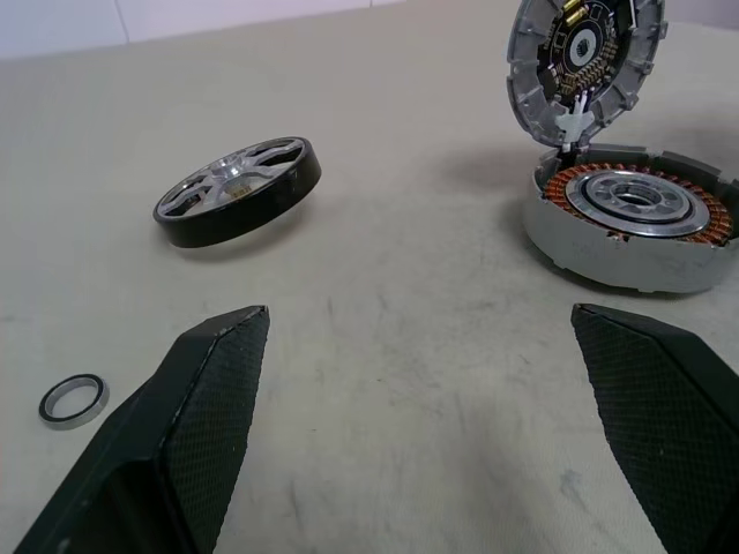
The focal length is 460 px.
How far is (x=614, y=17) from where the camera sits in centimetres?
19.4

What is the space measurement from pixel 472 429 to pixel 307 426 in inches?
2.05

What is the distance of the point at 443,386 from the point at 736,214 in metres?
0.153

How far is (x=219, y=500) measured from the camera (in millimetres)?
73

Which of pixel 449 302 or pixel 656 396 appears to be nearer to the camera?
pixel 656 396

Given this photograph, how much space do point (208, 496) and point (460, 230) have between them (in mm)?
182

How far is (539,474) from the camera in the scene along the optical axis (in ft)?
0.426

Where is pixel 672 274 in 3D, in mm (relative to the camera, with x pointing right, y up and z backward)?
(120, 2, -178)

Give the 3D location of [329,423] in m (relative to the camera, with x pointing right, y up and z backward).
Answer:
(-0.012, -0.046, -0.147)

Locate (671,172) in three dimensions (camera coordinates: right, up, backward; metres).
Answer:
(0.147, 0.051, -0.217)

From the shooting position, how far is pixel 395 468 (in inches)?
5.29

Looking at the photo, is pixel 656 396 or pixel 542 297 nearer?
pixel 656 396

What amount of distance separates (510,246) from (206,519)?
18.3 centimetres

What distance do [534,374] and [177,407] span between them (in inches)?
5.01

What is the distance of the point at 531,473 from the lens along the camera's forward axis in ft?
0.428

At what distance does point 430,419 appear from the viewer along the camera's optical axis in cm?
14.7

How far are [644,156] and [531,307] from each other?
0.107 m

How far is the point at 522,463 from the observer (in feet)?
0.436

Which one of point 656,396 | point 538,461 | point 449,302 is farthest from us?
point 449,302

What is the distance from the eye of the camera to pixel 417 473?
0.436 ft

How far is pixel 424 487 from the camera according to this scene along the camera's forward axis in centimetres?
12.9

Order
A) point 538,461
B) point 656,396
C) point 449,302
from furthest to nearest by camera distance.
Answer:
1. point 449,302
2. point 538,461
3. point 656,396

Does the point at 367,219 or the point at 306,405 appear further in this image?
the point at 367,219
